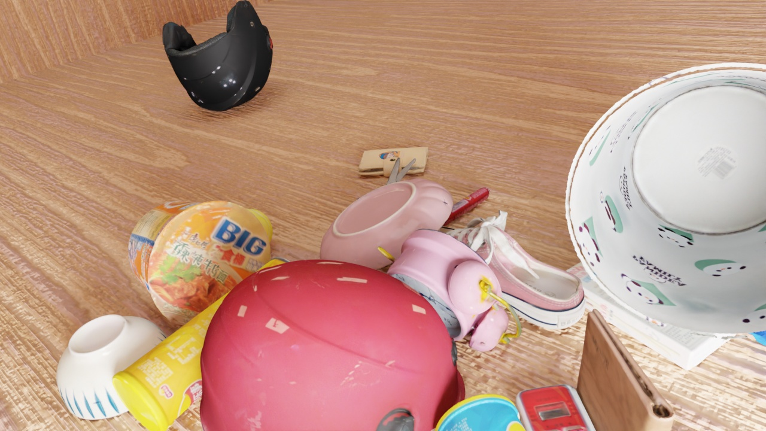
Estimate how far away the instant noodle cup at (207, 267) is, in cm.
66.7
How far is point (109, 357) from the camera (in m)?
0.551
